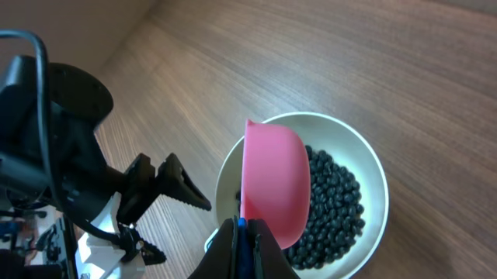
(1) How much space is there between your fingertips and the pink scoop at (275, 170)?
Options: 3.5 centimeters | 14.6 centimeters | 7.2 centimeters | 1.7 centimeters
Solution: 3.5 centimeters
